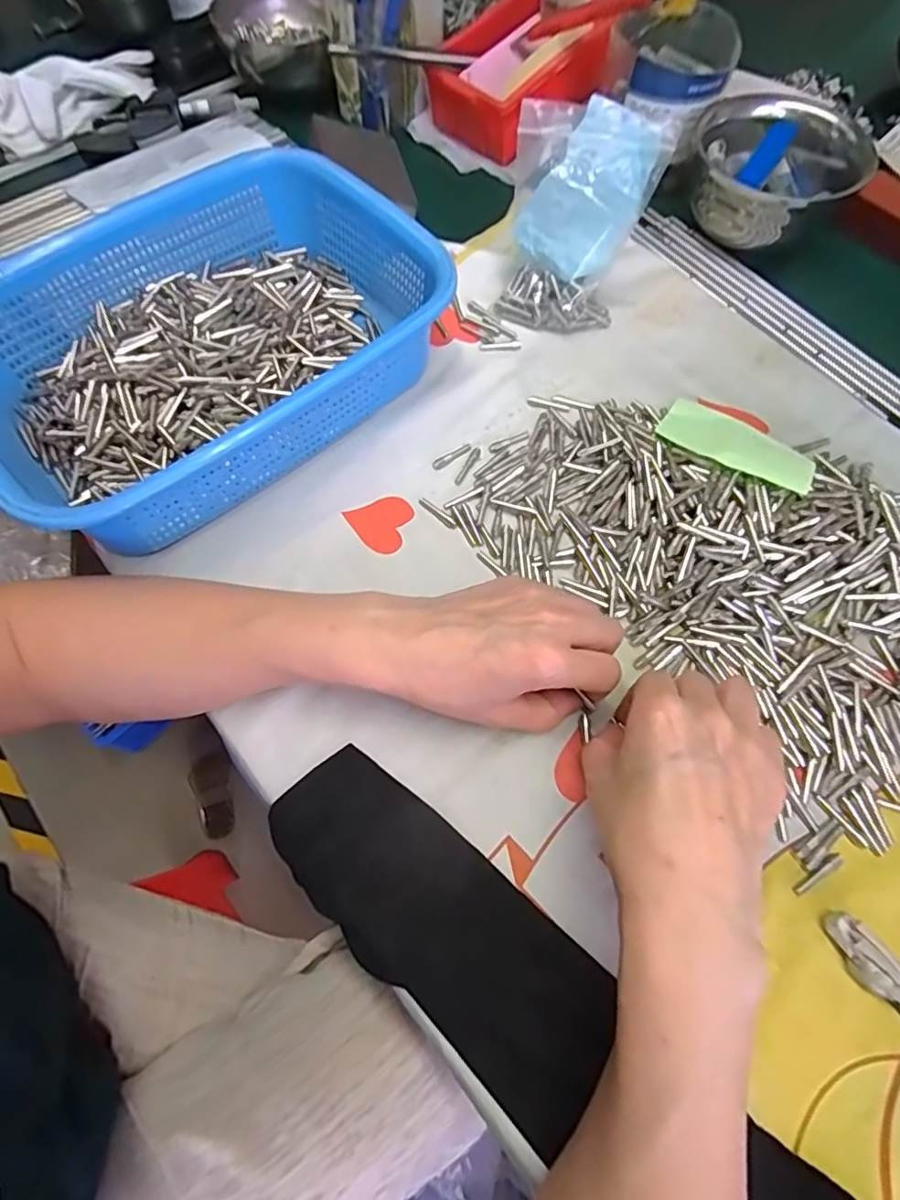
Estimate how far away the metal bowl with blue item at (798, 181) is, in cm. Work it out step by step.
Endpoints: (693, 165), (878, 165)
Actual size ≈ 14.0 cm
Apparent size = 878 - 693 = 185 px
Focal length ≈ 580 px
Distance = focal length * actual size / apparent size = 580 * 14.0 / 185 = 43.9 cm
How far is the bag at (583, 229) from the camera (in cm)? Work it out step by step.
Endpoints: (622, 104), (540, 330)
Actual size ≈ 16.1 cm
Apparent size = sqrt((622 - 540)^2 + (330 - 104)^2) = 240 px
Distance = focal length * actual size / apparent size = 580 * 16.1 / 240 = 38.9 cm
